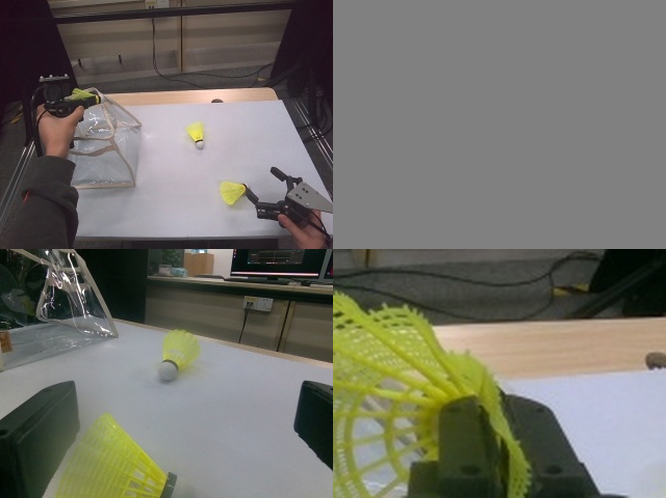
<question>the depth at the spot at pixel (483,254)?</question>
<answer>193 centimetres</answer>
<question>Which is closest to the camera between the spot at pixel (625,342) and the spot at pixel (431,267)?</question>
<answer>The spot at pixel (625,342)</answer>
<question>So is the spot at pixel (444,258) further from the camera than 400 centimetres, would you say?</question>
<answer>Nope</answer>
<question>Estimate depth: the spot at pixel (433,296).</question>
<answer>167 centimetres</answer>
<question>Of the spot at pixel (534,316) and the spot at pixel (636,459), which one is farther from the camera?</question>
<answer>The spot at pixel (534,316)</answer>
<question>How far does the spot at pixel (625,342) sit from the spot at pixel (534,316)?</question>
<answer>117 centimetres</answer>
